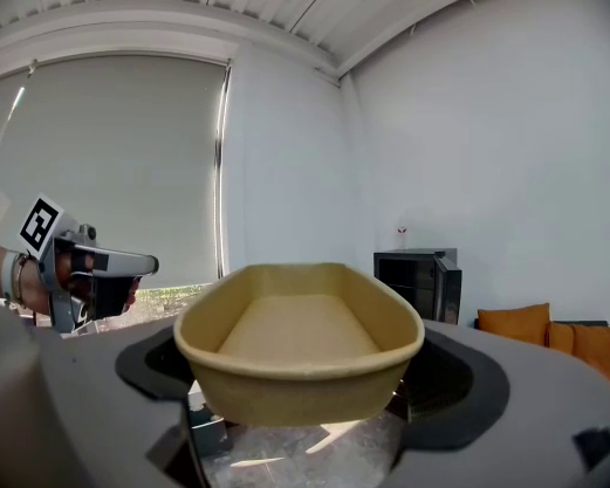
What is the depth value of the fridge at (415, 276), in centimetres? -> About 87.7 centimetres
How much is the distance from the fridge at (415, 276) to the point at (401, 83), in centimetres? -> About 145.6 centimetres
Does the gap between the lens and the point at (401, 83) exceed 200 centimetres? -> No
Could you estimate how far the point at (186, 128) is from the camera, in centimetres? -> About 88.0 centimetres
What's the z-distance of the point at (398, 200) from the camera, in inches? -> About 47.0 inches
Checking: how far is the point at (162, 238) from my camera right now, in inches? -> About 33.0 inches
